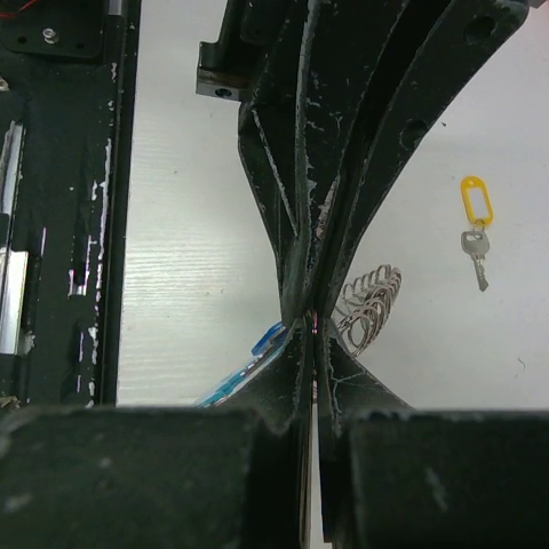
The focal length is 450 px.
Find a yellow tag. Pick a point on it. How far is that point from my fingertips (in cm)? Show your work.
Where the fingertips would meet: at (316, 326), depth: about 14.9 cm
Yellow tag: at (474, 185), depth: about 39.6 cm
Ahead = object depth - fingertip depth = 39.6 - 14.9 = 24.7 cm
Right of the fingertips: about 13.7 cm
Down from the fingertips: about -9.7 cm
Distance = sqrt(ahead^2 + right^2 + down^2) = sqrt(24.7^2 + 13.7^2 + (-9.7)^2) = 29.9 cm
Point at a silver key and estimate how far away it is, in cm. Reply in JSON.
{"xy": [476, 245], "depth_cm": 38.0}
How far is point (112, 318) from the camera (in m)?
0.30
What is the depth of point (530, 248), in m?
0.39
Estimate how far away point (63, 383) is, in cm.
28.7
